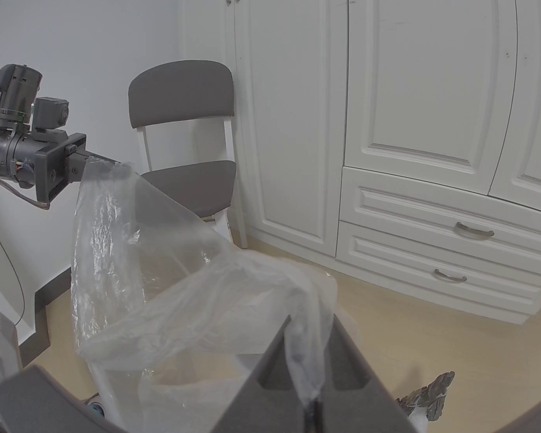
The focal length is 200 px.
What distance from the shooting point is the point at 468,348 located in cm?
37.6

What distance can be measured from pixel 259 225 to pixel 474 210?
0.81m

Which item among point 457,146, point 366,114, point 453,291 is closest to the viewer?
point 457,146

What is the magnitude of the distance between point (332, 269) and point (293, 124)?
0.57 metres

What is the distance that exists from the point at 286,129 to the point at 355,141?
22.8cm

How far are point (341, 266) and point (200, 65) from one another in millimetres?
895

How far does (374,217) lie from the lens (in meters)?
0.55

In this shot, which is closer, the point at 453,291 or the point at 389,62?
the point at 389,62

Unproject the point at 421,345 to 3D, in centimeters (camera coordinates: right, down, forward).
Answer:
(44.1, 40.8, 45.1)

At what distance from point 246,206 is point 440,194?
2.476ft

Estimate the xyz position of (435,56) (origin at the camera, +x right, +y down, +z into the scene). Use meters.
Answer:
(0.339, -0.350, 0.267)

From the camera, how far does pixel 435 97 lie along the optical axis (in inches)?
12.28

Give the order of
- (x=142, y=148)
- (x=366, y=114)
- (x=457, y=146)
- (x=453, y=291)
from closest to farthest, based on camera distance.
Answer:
(x=457, y=146)
(x=366, y=114)
(x=453, y=291)
(x=142, y=148)

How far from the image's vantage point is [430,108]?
329mm

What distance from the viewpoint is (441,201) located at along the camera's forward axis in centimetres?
39.9

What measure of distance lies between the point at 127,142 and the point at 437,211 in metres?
1.33

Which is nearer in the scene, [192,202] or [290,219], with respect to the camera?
[192,202]

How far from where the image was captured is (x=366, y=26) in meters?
0.32

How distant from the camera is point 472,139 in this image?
0.967ft

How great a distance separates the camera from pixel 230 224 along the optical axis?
1.10 meters

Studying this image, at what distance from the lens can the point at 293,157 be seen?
2.114ft

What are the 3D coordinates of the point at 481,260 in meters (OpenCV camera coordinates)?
(0.588, 0.137, 0.378)

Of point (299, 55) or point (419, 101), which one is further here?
point (299, 55)
